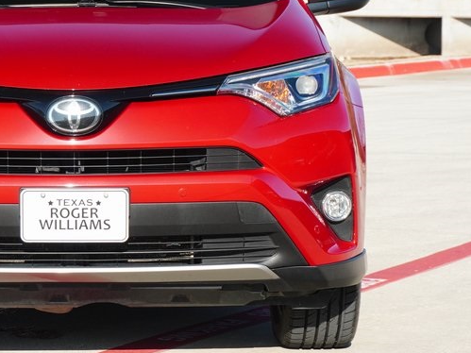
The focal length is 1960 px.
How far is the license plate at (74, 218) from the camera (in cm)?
549.0
